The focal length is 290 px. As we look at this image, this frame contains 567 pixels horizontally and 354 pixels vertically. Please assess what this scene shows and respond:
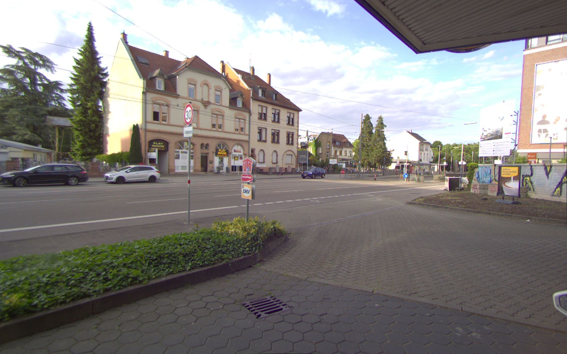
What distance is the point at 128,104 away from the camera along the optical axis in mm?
34265

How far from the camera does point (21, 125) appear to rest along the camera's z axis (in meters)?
55.5

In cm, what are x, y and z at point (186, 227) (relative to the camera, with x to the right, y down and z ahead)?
(-261, 123, 768)

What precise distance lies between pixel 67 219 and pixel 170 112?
28.7 metres

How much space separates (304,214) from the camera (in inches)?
404

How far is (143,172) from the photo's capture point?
2536 centimetres

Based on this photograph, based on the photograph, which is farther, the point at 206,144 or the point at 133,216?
the point at 206,144

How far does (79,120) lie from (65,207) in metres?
35.4

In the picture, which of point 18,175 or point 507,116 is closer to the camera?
point 507,116

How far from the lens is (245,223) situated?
5864 millimetres

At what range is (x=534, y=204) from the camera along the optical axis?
10.8m

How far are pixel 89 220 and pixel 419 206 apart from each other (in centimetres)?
1213

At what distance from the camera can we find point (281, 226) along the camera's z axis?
293 inches

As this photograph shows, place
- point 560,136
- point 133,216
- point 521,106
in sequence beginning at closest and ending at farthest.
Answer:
point 133,216
point 560,136
point 521,106

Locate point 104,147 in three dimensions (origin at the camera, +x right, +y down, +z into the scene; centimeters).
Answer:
(-2465, -420, 3969)

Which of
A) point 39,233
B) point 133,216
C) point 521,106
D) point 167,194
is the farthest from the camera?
point 521,106

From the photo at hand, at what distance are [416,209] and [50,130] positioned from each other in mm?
75080

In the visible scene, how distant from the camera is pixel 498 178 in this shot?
1252 cm

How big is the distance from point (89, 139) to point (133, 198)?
33758 millimetres

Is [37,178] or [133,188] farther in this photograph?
[37,178]

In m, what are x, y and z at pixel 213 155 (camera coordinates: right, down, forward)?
(-9.95, -3.09, 40.30)

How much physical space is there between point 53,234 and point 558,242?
35.7 feet

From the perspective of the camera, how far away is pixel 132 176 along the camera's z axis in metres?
24.7
